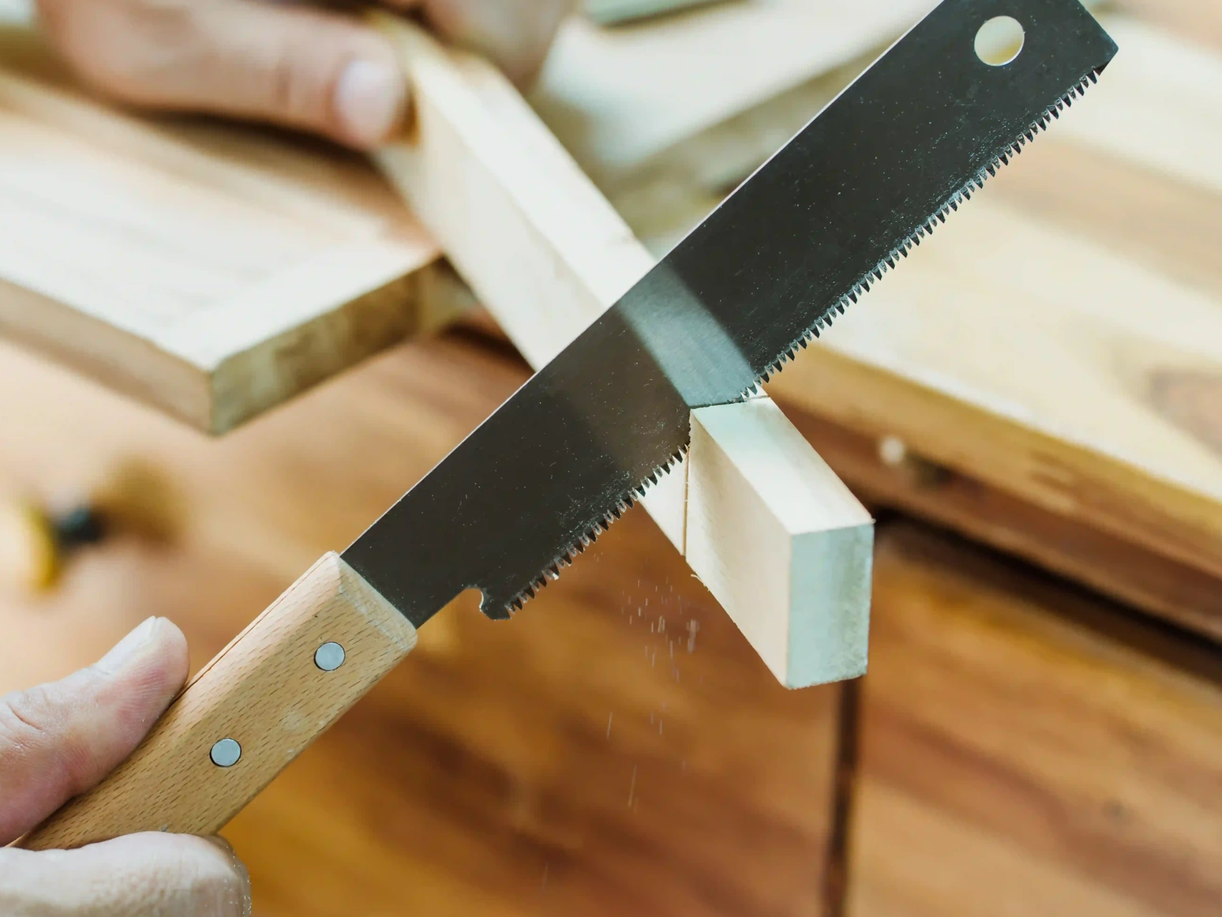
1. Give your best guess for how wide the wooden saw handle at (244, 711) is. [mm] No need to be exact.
28 mm
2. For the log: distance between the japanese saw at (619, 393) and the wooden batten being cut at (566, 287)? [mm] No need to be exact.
44 mm
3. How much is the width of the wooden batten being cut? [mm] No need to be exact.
33 mm
